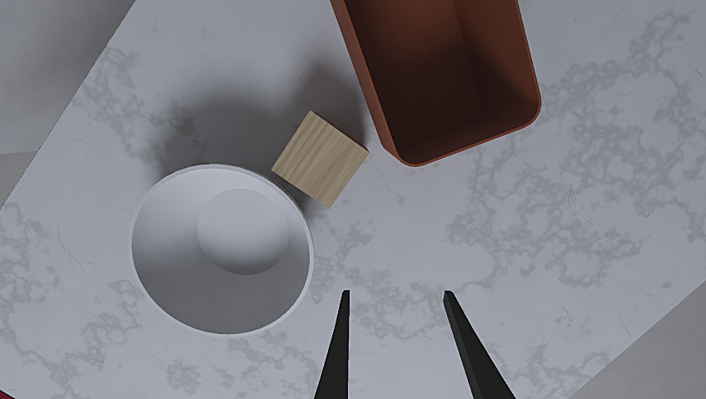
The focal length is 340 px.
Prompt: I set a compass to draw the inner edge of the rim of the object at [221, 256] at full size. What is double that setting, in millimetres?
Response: 159

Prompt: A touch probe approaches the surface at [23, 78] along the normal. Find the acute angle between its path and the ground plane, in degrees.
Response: 0

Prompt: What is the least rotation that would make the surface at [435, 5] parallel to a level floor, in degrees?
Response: 0

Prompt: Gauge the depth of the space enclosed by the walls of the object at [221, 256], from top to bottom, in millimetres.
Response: 65

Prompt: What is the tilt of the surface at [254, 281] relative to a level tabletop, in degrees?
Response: 52

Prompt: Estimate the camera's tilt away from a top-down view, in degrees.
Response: 13

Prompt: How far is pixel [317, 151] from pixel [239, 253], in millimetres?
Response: 160

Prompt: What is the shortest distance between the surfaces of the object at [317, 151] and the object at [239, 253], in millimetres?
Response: 7

